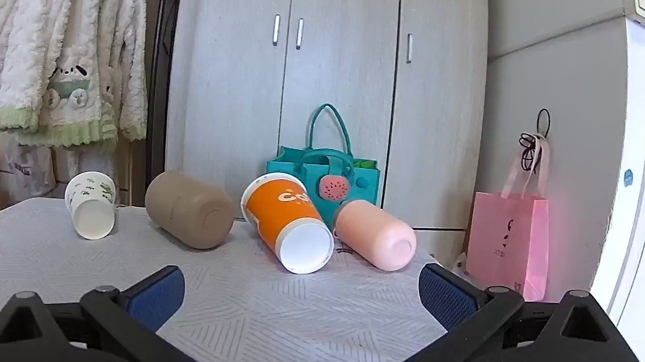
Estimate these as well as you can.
Q1. The tan cup at pixel [187, 207] — depth? Report lengths in centimeters.
A1. It's 38.1 centimetres away.

Q2. Measured side to side, is the pink cup at pixel [382, 238] larger than 3 centimetres?
A2. yes

Q3. Tell me the width of the tan cup at pixel [187, 207] in the real world. Report lengths in centimeters.
A3. 6.9 centimetres or so.

Q4. Estimate, in the real 3D scene, the distance from the white patterned table cover at pixel [247, 314] to the orange paper cup at pixel [277, 205]. Report lengths in centimeters.
A4. approx 15.0 centimetres

